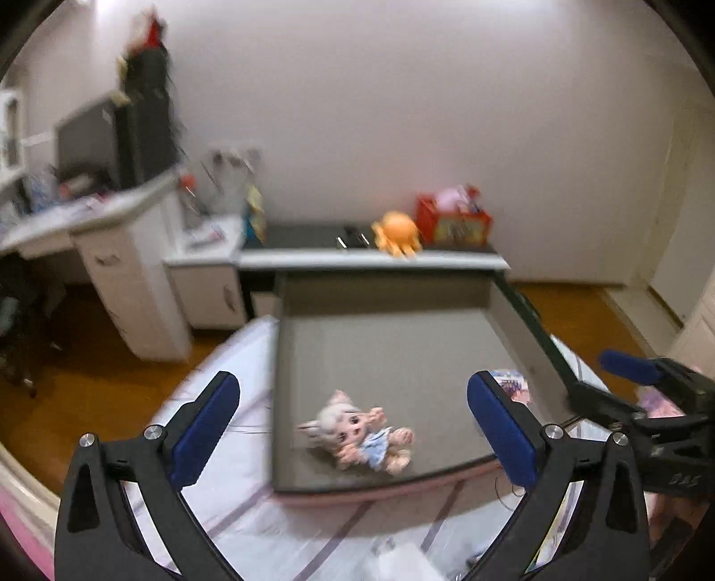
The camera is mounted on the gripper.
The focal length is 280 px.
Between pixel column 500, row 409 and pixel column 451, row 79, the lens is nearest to pixel column 500, row 409.
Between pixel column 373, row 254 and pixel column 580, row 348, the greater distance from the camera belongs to pixel column 580, row 348.
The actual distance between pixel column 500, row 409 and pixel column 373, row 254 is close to 99.5 cm.
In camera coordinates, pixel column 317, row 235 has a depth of 117.4 cm.
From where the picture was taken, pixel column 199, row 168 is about 101.2 cm away.
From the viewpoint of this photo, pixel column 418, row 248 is 111.7 cm away.
